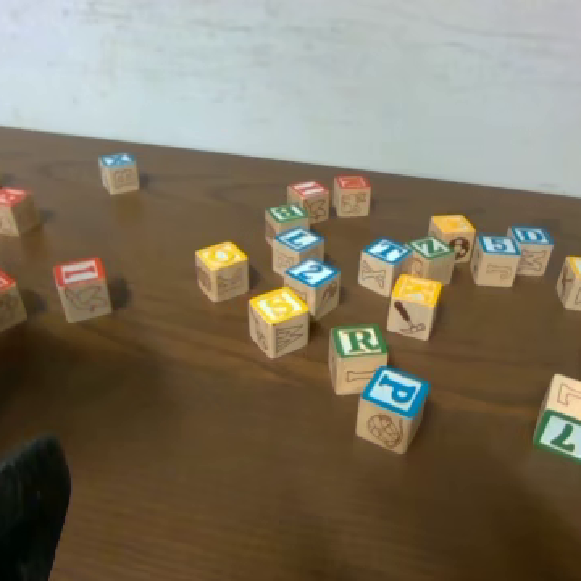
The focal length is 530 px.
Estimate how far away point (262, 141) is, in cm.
61.5
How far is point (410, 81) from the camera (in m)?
0.546
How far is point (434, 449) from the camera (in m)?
0.289
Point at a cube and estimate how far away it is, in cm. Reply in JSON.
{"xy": [389, 413], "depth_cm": 27.2}
